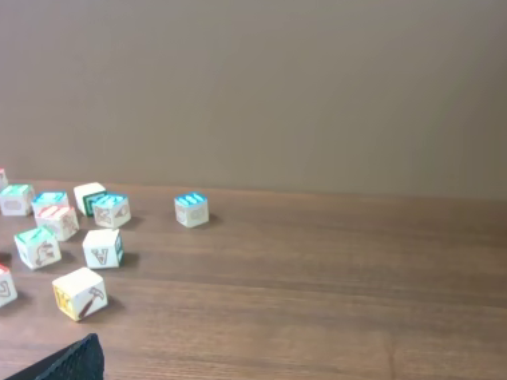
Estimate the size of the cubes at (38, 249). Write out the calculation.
Physical span ≈ 3.8 cm
Edge pixels: (32, 230), (44, 265)
Span in pixels = √((44 − 32)² + (265 − 230)²) = 37 px
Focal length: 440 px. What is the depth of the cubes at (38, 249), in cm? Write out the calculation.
Distance = focal length × physical span ÷ span in pixels = 440 × 3.8 ÷ 37 = 45.2 cm
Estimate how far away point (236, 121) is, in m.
0.605
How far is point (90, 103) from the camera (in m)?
0.598
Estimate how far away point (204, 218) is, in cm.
54.1
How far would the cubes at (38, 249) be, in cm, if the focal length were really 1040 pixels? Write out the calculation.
Distance = focal length × physical span ÷ span in pixels = 1040 × 3.8 ÷ 37 = 106.8 cm
